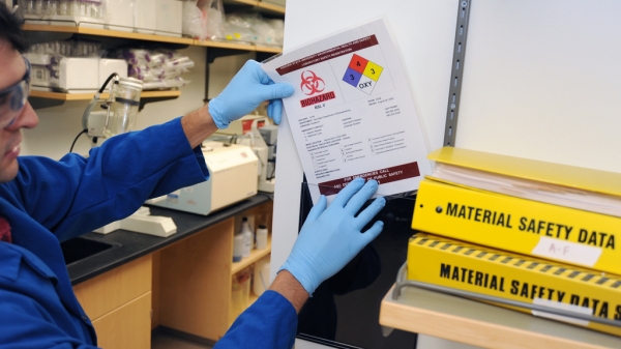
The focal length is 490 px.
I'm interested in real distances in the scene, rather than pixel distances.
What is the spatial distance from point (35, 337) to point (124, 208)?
47 cm

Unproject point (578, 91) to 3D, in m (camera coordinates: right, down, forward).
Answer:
(0.45, -0.14, 0.82)

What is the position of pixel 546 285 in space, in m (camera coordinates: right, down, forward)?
(0.31, 0.15, 0.65)

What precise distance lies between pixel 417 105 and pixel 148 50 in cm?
197

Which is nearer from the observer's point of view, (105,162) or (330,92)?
(330,92)

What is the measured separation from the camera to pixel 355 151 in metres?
0.95

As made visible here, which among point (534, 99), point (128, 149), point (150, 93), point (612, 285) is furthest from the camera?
point (150, 93)

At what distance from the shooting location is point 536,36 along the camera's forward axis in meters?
0.83

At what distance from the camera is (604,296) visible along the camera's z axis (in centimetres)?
62

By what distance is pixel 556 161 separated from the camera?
852 millimetres

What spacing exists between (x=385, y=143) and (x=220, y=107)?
16.7 inches

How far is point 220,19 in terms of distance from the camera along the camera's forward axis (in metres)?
3.02

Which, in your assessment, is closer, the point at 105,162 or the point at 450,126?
the point at 450,126

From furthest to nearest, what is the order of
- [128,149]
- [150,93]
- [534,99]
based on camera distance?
[150,93]
[128,149]
[534,99]

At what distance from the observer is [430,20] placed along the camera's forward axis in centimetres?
89

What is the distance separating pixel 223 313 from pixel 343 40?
223 centimetres

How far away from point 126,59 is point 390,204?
1.90 meters

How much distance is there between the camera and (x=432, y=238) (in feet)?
2.46

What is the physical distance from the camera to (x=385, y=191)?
950mm

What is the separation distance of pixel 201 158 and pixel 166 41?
1636 millimetres

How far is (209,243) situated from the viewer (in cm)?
276

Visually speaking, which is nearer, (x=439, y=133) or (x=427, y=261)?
(x=427, y=261)

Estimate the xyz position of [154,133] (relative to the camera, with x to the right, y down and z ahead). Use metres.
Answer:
(-0.36, -0.10, 1.15)
